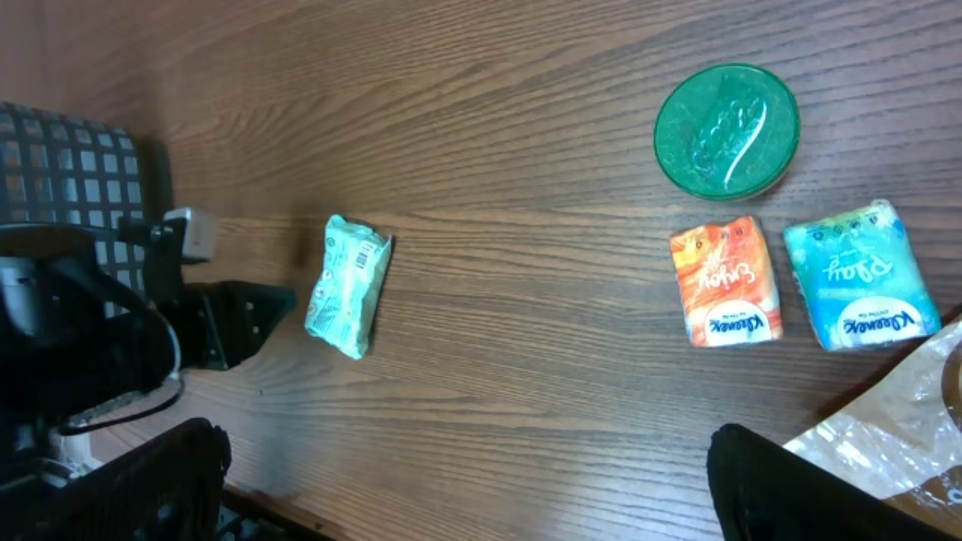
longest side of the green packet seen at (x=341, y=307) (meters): 0.125
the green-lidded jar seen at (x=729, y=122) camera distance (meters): 0.236
